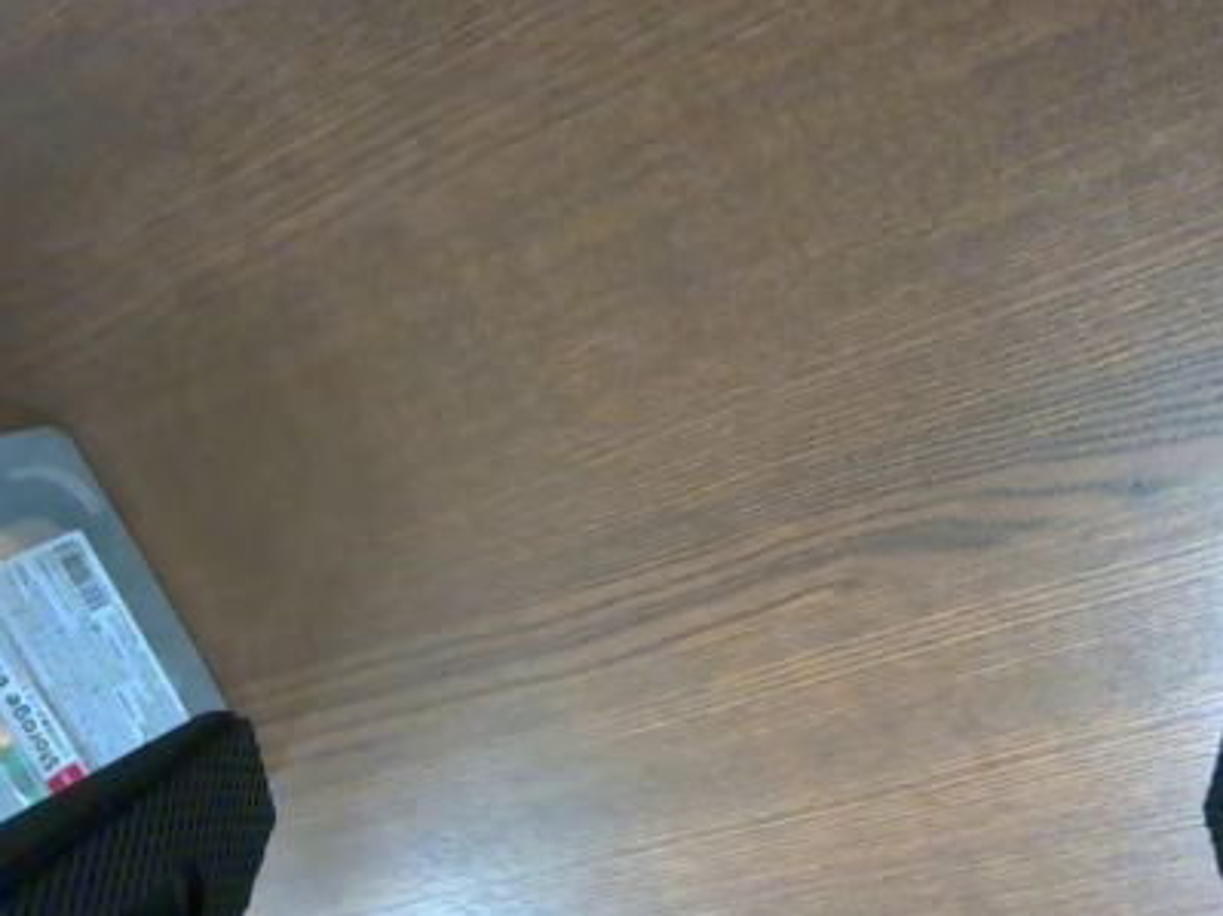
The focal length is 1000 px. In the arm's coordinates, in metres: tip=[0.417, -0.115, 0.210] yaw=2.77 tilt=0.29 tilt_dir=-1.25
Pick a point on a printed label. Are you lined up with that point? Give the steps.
Printed label: pixel (56, 657)
Spot straight below the gripper: (864, 369)
Gap right in the picture ≈ -0.251 m
Gap up in the picture ≈ -0.095 m
Picture right, in the arm's axes = (cos(yaw), sin(yaw)) = (cos(2.77), sin(2.77)) = (-0.932, 0.363)
Picture up, in the arm's axes = (-sin(yaw), cos(yaw)) = (-0.363, -0.932)
Move = gap right × picture right + gap up × picture up = -0.251 × (-0.932, 0.363) + (-0.095) × (-0.363, -0.932) = (0.268, -0.003) m
Target = tip + move = (0.417, -0.115) + (0.268, -0.003) = (0.685, -0.118) m
Distance to move = √(0.268² + (-0.003)²) = 0.268 m
Lined up (within 0.02 m)? 0.268 ≥ 0.02, so no
